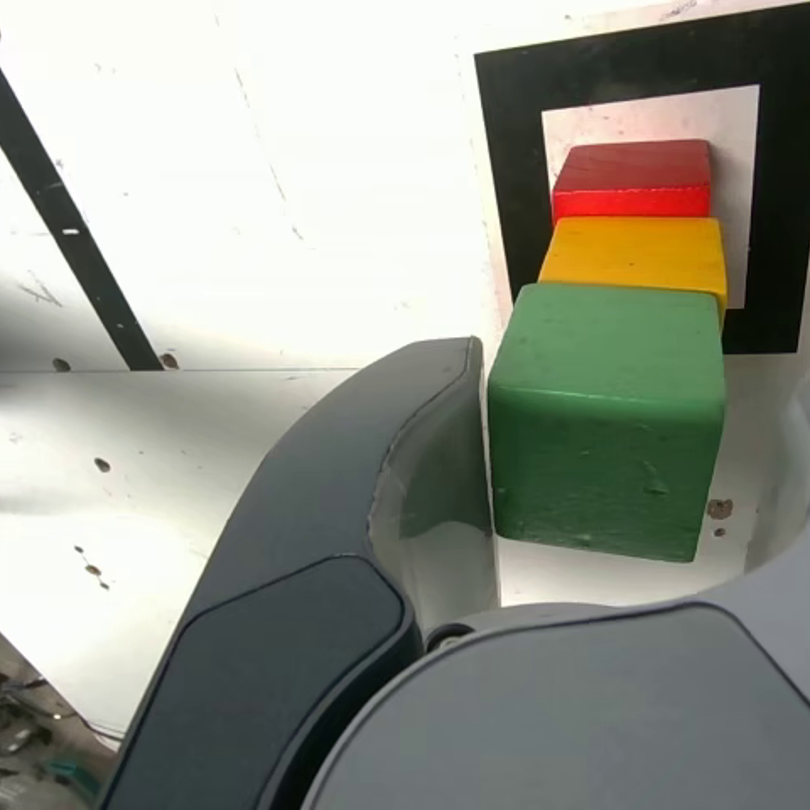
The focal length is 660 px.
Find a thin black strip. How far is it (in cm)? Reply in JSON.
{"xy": [41, 188], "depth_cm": 25.8}
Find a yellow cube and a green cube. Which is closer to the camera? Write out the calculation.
Yellow cube: at (633, 257), depth ~ 15.0 cm
Green cube: at (606, 422), depth ~ 10.6 cm
Depths: 10.6 < 15.0
Answer: green cube
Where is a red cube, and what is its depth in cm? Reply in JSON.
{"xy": [633, 178], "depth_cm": 17.4}
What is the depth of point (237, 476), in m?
0.340
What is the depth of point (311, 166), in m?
0.227
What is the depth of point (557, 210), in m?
0.175
